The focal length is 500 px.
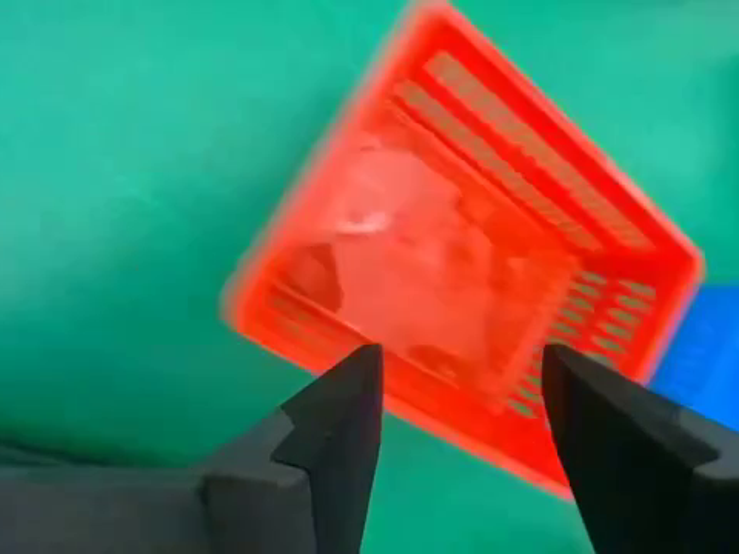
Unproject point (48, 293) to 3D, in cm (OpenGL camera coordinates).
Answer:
(-10.5, -0.5, -17.3)

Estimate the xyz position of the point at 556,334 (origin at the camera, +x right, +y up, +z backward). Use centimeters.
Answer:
(8.8, -2.7, -22.8)

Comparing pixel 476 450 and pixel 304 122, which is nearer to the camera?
pixel 476 450

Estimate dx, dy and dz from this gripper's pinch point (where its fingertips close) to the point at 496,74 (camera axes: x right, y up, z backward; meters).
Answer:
(0.020, 0.083, -0.045)

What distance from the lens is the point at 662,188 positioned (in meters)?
0.264

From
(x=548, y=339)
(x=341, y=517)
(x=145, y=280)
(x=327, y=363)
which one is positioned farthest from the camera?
(x=548, y=339)

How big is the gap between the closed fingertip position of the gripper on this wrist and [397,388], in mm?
72

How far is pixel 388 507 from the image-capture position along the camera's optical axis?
226mm

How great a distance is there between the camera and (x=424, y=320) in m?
0.215

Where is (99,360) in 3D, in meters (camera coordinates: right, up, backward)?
(-0.093, -0.029, -0.181)

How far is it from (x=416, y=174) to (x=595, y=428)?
14.8 centimetres

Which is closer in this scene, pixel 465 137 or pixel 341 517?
pixel 341 517

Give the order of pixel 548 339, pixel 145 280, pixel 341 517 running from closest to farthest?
pixel 341 517 → pixel 145 280 → pixel 548 339

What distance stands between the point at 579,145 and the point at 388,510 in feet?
0.576

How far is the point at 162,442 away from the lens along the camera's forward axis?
19.1 cm

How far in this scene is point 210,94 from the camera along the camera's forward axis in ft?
0.602

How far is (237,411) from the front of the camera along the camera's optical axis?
0.199 meters

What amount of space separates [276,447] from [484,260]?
173mm

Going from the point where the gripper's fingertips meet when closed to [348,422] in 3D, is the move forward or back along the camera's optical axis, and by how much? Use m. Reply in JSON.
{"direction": "back", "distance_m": 0.030}

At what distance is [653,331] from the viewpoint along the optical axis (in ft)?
0.615

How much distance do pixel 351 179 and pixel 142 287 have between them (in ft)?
0.281

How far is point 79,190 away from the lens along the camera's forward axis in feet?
0.568

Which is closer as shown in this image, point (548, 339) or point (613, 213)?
point (613, 213)

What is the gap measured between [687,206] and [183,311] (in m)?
0.270

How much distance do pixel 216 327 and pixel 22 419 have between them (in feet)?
0.220

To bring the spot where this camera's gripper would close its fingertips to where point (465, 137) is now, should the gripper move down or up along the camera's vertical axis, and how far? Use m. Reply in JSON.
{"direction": "up", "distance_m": 0.075}

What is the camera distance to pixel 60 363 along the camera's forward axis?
0.177m
